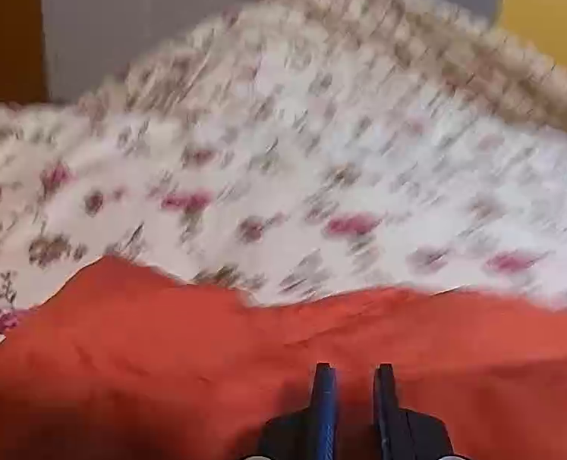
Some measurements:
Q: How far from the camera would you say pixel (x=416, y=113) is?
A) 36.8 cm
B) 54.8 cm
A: B)
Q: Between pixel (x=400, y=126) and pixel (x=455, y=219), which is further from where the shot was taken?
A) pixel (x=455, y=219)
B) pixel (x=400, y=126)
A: B)
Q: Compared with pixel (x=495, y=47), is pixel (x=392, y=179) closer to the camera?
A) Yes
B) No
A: A)
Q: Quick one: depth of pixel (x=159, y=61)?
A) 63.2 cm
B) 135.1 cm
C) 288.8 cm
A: A)
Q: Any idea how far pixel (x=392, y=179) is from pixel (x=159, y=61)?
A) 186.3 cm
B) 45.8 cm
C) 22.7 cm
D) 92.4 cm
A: B)
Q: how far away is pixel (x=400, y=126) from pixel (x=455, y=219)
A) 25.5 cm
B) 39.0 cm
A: A)
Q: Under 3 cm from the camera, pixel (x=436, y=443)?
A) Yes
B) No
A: B)
